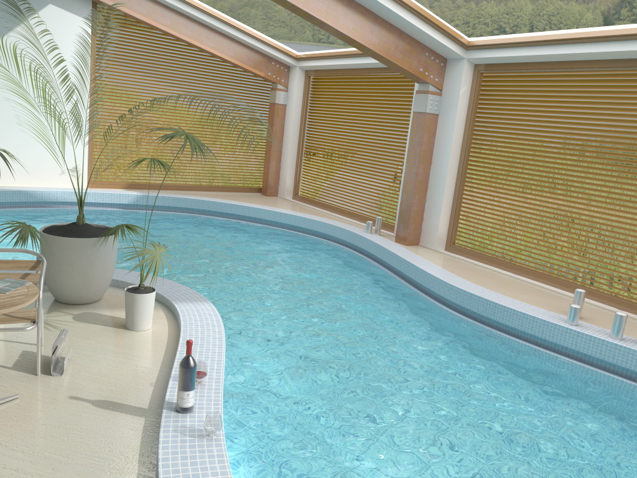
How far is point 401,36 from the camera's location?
26.9ft

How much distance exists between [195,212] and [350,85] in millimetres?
4218

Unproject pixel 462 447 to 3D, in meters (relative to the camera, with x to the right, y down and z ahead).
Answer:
(1.00, 1.45, 3.83)

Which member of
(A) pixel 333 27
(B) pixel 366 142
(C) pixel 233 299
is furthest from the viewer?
(B) pixel 366 142

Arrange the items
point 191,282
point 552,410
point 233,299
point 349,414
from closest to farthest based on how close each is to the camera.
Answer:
point 349,414 < point 552,410 < point 233,299 < point 191,282

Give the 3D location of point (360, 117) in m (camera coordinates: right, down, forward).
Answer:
(0.87, -2.53, 11.49)

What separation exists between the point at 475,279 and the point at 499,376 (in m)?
2.60

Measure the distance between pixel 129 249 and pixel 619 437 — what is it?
650 cm

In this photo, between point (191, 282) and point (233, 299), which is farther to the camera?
point (191, 282)

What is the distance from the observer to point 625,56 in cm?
666

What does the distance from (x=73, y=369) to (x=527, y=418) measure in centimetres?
341

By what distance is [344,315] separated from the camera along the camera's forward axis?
624 centimetres

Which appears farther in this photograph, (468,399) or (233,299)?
(233,299)

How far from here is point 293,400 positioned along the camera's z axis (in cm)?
421

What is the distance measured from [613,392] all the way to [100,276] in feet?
15.6

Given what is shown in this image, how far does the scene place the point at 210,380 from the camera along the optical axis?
3666 millimetres

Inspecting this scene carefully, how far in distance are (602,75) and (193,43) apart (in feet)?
25.8

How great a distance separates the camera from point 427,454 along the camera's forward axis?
12.1 ft

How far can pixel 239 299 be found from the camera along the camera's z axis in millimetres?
6388

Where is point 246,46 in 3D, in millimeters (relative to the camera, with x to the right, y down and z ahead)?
(-1580, -4221, 12135)

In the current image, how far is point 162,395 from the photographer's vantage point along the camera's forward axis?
3.57 metres

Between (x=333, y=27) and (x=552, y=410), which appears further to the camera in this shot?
(x=333, y=27)

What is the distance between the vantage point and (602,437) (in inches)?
165
